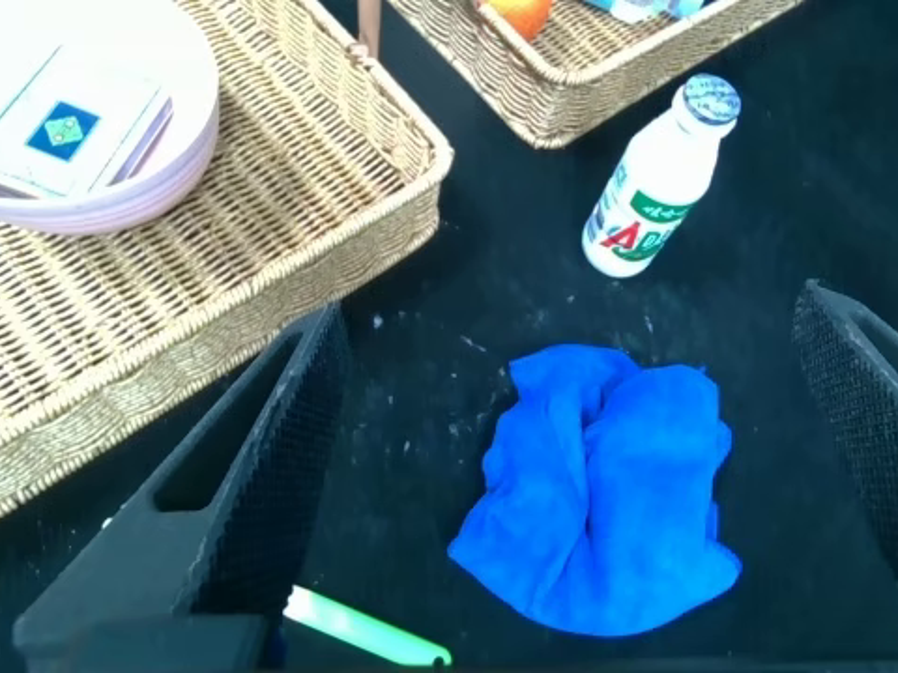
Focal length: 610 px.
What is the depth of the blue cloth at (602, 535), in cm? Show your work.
Physical size ≈ 14.5 cm
Opposite edges: (570, 631), (659, 369)
Size in pixels = √((659 - 570)² + (631 - 369)²) = 277 px
Depth = focal length · physical size / size in pixels = 610 · 14.5 / 277 = 31.9 cm
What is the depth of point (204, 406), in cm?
32.4
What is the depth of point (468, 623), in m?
0.309
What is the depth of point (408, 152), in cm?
37.4
